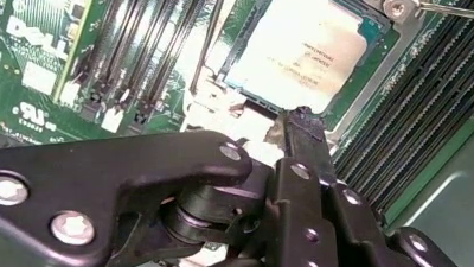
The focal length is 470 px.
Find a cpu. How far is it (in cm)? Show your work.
Position in the image: (308, 50)
Edges: (272, 102), (332, 1)
Size in pixels = √((332 - 272)² + (102 - 1)²) = 117 px
True size ≈ 4.8 cm
Distance = focal length · true size / size in pixels = 470 · 4.8 / 117 = 19.3 cm
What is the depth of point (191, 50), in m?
0.20
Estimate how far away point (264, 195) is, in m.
0.12
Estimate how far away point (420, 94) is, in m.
0.21
